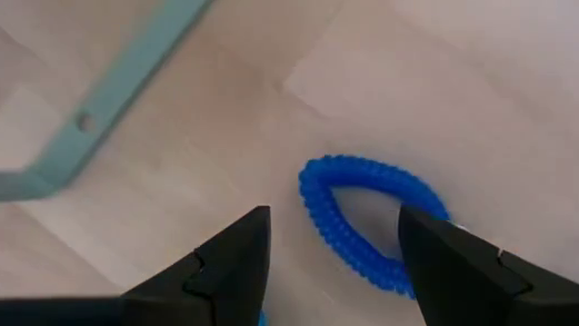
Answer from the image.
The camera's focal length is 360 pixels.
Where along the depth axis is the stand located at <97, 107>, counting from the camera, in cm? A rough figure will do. 13 cm
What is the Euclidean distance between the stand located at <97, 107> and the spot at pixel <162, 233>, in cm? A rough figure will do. 5 cm
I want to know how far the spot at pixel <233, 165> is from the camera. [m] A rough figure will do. 0.13 m
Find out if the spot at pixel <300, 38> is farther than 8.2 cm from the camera Yes
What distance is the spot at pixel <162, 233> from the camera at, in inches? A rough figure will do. 5 in
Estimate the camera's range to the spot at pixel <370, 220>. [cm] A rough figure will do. 13 cm
